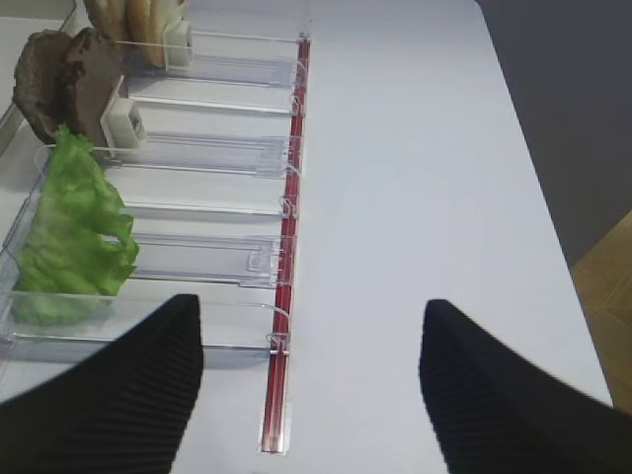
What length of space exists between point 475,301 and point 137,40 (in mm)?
347

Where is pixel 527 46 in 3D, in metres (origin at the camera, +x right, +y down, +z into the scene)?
(0.296, -0.249, 0.689)

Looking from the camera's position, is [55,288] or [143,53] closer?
[55,288]

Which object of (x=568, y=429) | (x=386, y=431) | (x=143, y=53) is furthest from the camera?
(x=143, y=53)

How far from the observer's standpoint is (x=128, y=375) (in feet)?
0.26

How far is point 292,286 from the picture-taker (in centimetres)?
32.5

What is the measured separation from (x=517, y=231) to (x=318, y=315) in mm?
173

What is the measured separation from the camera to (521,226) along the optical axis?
380 mm

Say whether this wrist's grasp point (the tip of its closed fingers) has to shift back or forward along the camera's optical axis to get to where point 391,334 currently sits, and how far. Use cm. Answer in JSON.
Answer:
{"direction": "forward", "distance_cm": 19.5}

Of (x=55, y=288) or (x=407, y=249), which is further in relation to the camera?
(x=407, y=249)

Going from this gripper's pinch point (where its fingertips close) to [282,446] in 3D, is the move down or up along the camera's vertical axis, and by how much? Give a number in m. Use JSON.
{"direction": "down", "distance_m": 0.100}

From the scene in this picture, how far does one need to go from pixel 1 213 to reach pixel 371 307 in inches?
10.79

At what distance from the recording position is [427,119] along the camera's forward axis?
0.44 metres

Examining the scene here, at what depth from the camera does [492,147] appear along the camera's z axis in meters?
0.43

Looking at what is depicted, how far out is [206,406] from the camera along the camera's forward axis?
28.1 cm

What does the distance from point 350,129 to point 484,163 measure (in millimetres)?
119

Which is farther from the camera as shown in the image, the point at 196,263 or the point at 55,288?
the point at 196,263

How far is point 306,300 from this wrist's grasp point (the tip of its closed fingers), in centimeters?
20.6

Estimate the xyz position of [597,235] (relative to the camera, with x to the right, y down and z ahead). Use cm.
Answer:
(59.7, 2.9, 104.1)

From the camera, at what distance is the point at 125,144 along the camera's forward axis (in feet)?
1.23

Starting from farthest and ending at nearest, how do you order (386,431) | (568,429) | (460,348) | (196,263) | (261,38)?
(261,38) → (196,263) → (386,431) → (460,348) → (568,429)

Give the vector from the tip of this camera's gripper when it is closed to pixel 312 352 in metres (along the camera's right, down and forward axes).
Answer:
(-0.004, 0.057, 0.184)

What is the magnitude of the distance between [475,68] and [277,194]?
10.36 inches

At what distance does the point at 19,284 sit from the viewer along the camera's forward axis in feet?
0.93

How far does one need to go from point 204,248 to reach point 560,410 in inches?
11.69

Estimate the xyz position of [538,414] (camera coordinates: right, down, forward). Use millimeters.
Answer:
(31, 27, 69)

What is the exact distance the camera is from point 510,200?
0.39 m
